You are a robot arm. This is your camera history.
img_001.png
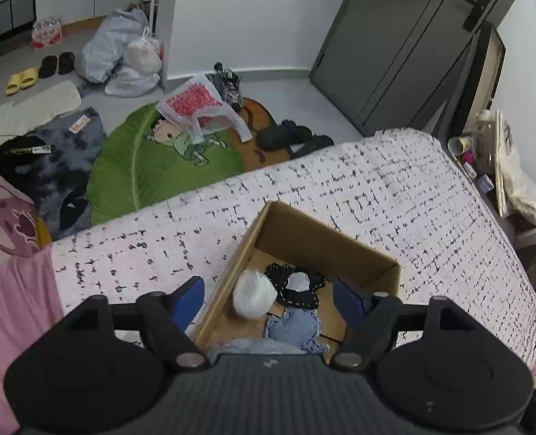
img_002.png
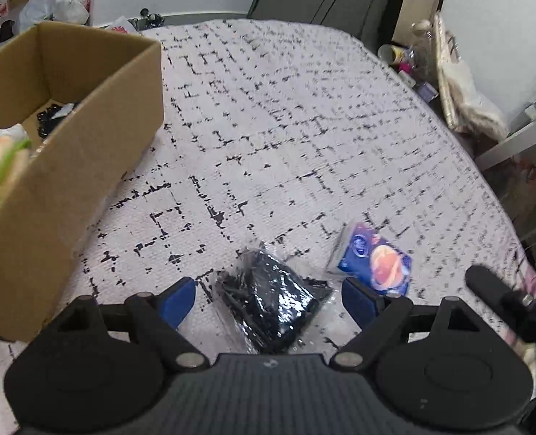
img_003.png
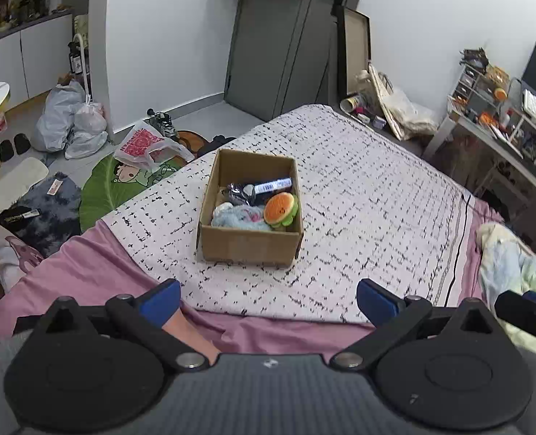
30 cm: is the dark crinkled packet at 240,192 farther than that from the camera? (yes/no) Yes.
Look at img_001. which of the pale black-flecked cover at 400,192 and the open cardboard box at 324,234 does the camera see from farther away The more distant is the pale black-flecked cover.
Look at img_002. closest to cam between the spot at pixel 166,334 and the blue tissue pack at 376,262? That's the spot at pixel 166,334.
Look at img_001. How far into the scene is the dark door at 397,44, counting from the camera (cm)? Maybe 97.7 cm.
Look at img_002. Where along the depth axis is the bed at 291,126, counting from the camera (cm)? 26.8 cm.
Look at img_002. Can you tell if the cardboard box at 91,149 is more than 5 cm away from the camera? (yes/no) Yes.
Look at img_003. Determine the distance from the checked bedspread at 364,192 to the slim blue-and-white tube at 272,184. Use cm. Estimated: 26.4 cm.
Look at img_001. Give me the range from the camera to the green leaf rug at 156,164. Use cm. About 86.8 cm from the camera.
